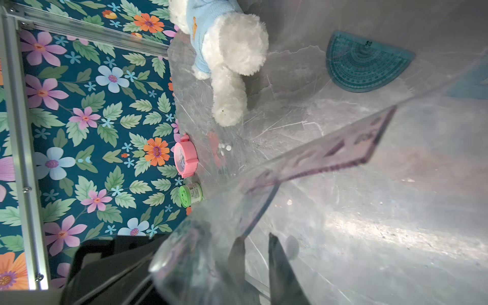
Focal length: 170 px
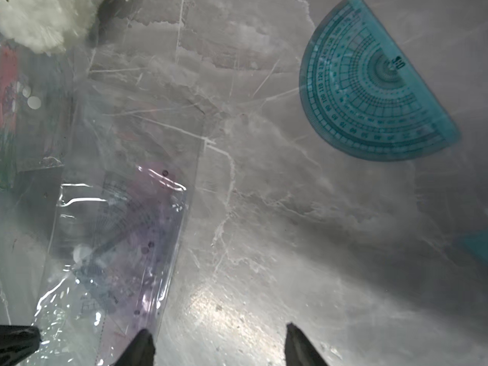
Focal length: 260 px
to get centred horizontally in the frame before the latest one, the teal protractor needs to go left.
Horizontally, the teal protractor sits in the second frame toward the right.
